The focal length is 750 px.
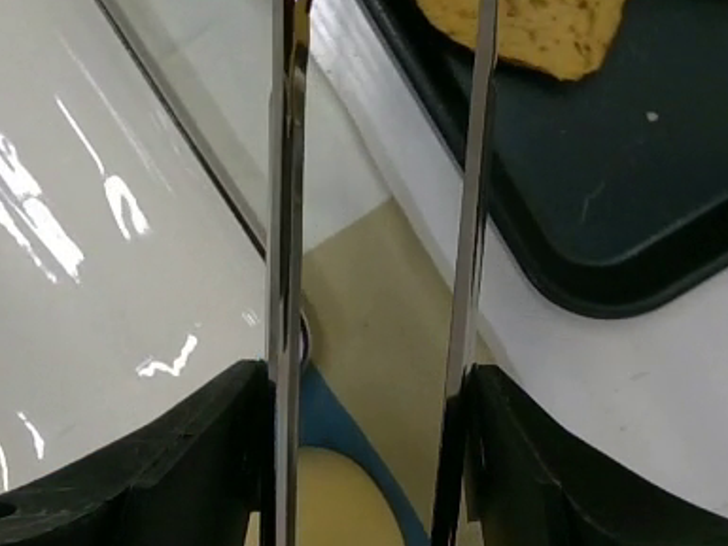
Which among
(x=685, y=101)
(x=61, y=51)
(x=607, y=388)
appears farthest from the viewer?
(x=607, y=388)

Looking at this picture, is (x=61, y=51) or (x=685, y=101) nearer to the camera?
(x=61, y=51)

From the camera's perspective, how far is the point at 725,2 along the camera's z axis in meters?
0.261

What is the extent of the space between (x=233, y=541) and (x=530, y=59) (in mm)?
184

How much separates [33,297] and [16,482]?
68 mm

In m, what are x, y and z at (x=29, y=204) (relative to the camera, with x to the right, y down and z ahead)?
(-0.115, -0.023, 0.260)

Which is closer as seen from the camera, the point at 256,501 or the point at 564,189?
the point at 256,501

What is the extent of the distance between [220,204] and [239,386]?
0.129m

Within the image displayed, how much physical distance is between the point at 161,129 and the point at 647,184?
17.5cm

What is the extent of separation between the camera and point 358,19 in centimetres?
26.4

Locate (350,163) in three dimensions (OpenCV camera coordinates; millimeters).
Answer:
(-4, -38, 263)

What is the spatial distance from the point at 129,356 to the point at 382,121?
0.405 feet

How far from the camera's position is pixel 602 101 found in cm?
26.8

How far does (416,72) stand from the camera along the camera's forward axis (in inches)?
10.13

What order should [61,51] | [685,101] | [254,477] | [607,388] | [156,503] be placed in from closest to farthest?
[156,503] < [254,477] < [61,51] < [685,101] < [607,388]

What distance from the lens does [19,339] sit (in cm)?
26.7

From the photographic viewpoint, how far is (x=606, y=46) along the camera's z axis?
0.800ft

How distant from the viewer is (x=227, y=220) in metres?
0.251

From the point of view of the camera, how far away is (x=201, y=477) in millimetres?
105

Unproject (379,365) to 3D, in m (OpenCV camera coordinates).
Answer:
(0.006, 0.035, 0.279)

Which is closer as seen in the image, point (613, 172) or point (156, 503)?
point (156, 503)

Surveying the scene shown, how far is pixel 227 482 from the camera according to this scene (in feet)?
0.396

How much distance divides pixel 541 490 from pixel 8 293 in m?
0.234
